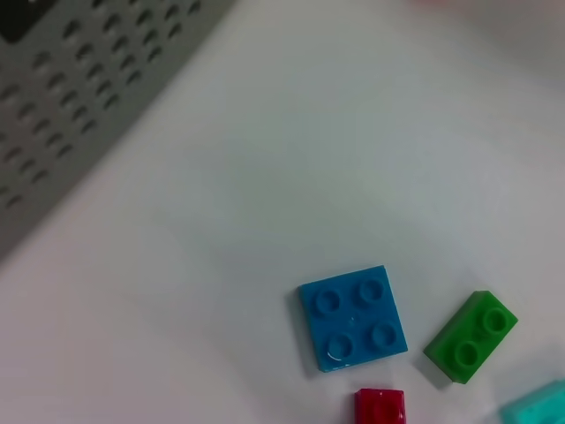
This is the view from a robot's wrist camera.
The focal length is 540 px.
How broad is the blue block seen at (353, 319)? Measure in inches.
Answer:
About 1.3 inches
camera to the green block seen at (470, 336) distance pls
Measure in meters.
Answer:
About 0.191 meters
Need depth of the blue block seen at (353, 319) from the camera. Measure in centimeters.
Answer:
About 19.0 centimeters
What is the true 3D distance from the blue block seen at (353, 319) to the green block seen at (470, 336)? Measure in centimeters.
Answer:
About 4.2 centimeters
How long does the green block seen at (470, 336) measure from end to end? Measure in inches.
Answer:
About 1.2 inches
